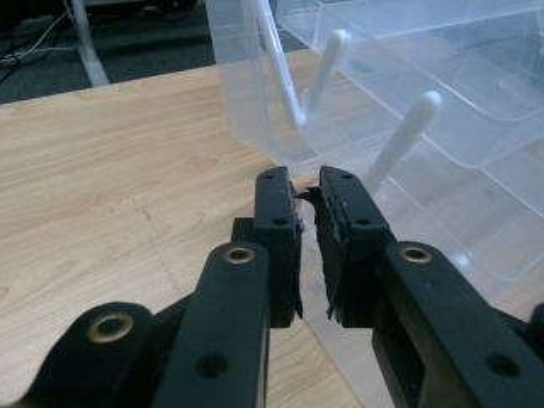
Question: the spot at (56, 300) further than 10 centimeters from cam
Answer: yes

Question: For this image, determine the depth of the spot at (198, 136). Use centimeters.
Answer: 43.0 centimeters

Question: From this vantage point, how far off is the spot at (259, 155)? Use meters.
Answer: 0.421 meters

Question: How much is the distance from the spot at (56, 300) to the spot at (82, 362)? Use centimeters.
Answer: 27.8 centimeters

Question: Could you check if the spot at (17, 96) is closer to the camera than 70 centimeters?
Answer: no

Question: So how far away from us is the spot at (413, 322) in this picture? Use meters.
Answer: 0.062 meters

